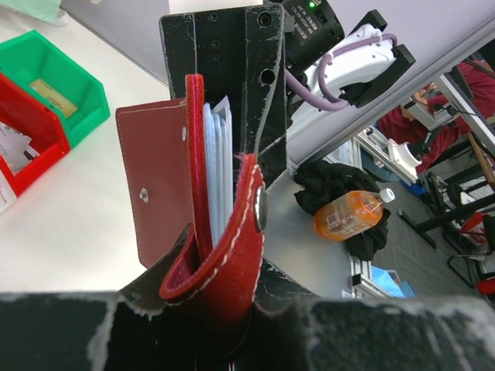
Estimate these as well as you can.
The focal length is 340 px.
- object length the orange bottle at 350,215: 20.7 cm.
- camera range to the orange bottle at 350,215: 80.6 cm.
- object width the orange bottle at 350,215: 10.0 cm.
